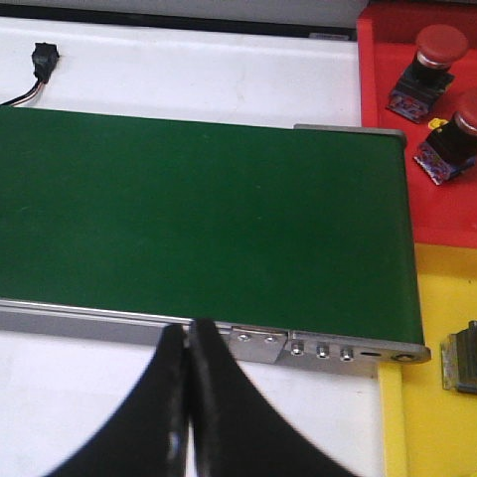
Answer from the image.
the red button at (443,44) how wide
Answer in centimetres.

3.6 cm

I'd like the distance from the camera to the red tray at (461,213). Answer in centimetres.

39.4 cm

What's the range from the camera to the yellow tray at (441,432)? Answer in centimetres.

32.0 cm

